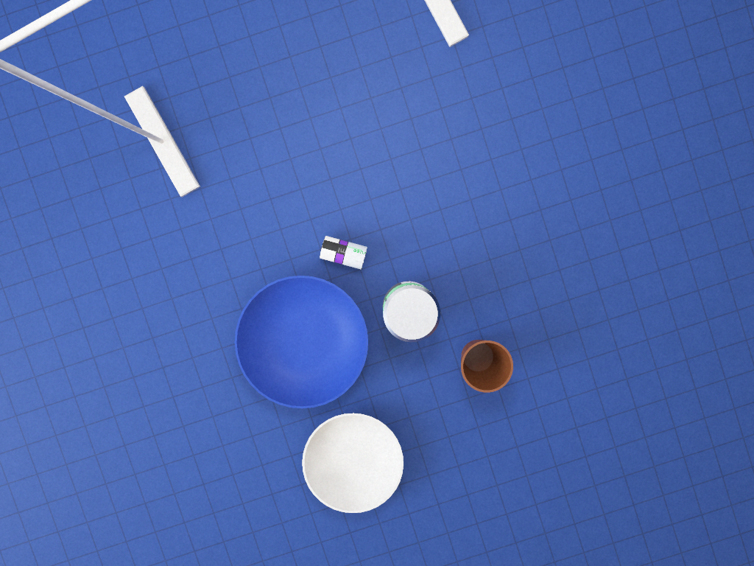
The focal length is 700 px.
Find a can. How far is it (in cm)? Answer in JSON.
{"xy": [411, 312], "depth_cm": 89.6}
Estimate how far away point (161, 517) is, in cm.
102.3
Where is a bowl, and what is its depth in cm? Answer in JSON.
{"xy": [301, 342], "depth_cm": 100.4}
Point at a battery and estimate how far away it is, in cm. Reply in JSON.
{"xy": [343, 252], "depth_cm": 96.9}
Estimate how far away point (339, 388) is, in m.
0.983
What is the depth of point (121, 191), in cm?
99.7
